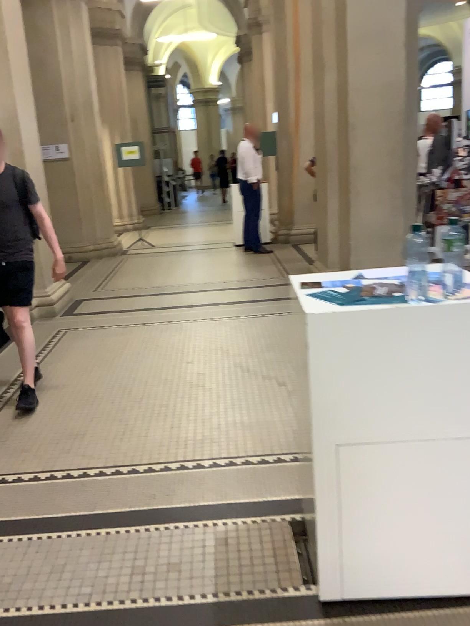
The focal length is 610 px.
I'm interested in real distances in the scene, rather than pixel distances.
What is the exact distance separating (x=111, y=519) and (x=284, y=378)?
176 cm

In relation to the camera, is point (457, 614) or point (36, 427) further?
point (36, 427)

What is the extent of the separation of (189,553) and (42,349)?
9.84 feet

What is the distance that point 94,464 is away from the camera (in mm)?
3040

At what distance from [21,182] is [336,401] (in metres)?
2.81

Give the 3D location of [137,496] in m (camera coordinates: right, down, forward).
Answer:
(-0.44, 0.82, 2.73)

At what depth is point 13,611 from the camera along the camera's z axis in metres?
2.05

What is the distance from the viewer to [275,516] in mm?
2513

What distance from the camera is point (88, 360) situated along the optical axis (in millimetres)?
4597

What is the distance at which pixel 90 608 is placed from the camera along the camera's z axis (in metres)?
2.04

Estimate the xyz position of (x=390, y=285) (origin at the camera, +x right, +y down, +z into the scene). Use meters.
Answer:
(0.50, -0.09, 1.97)

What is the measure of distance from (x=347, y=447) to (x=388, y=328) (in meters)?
0.38

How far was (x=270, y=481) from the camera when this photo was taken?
277 cm

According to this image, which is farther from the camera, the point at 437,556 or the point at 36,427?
the point at 36,427

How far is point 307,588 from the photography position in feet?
6.81

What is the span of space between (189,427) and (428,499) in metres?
1.76

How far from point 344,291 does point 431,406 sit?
0.43 m

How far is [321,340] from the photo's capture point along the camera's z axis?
1.75 metres

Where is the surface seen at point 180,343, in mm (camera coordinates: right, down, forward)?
(-436, 246, 4897)

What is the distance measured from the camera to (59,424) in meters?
3.55
